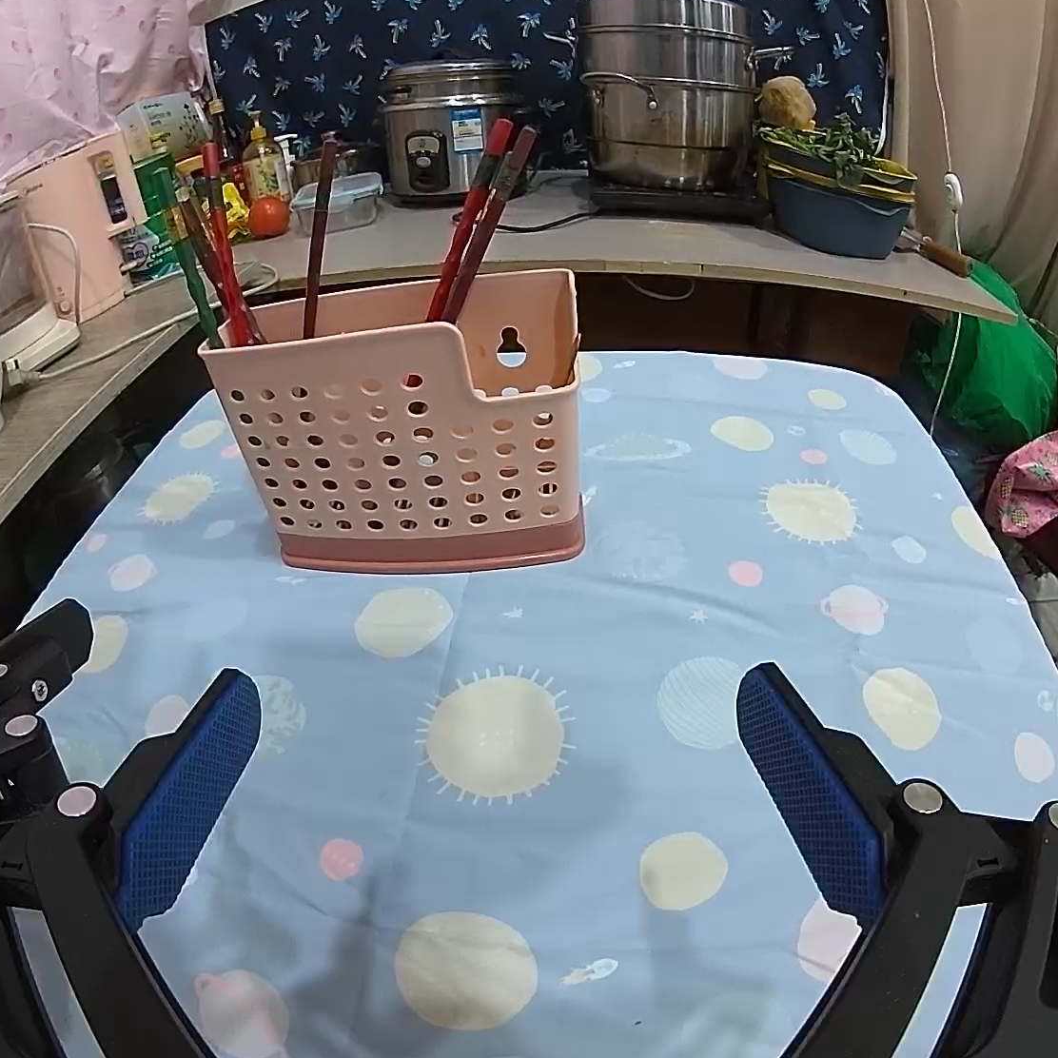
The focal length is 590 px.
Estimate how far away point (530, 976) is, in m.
0.171
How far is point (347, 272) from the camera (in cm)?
68.4
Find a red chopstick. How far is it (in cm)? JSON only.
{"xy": [502, 127], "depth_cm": 25.5}
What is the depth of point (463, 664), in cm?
28.5
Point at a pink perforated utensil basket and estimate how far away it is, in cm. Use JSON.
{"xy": [381, 461], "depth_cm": 29.3}
